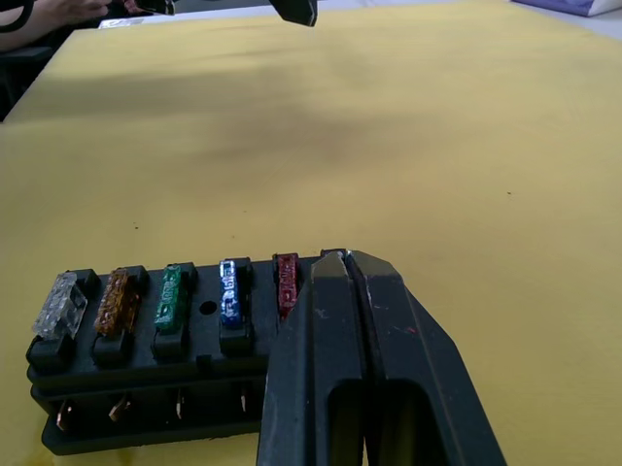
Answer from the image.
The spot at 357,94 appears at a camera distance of 26 centimeters.
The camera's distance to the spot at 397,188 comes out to 18 centimeters.
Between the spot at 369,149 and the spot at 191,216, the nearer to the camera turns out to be the spot at 191,216.
